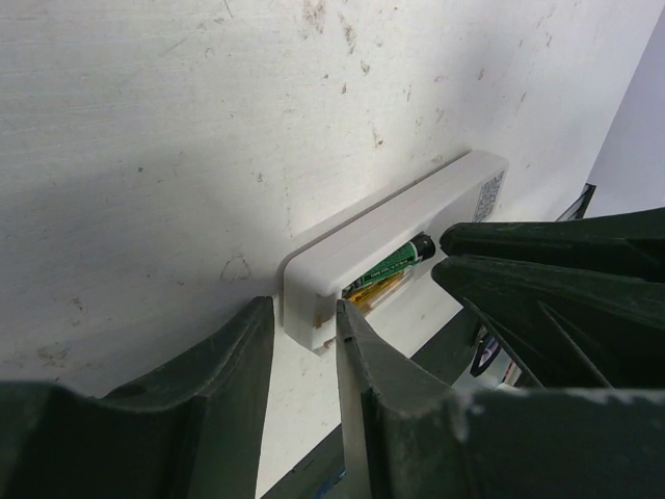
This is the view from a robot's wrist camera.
The distance from the camera to the surface at (190, 464) is 6 cm.
The scene depth at the surface at (534, 113) is 31 cm.
The camera's distance to the surface at (600, 365) comes out to 16 cm.
